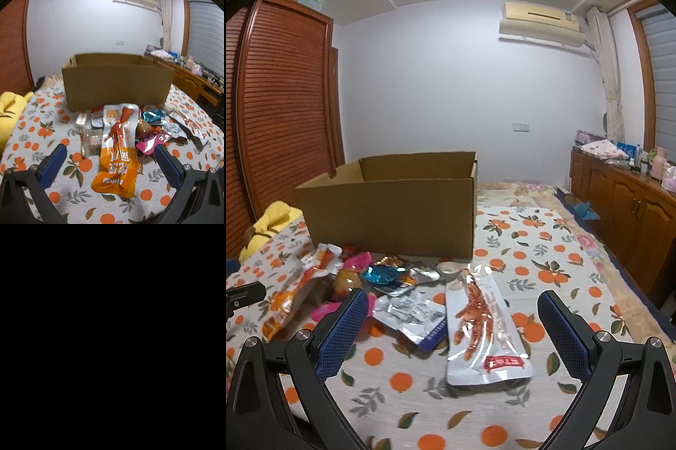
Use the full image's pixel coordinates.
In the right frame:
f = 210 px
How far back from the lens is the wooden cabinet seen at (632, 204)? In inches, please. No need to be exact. Looks like 41 inches.
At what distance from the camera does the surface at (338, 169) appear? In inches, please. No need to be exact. It's 17 inches away.
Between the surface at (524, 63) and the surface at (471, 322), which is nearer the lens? The surface at (471, 322) is closer to the camera.
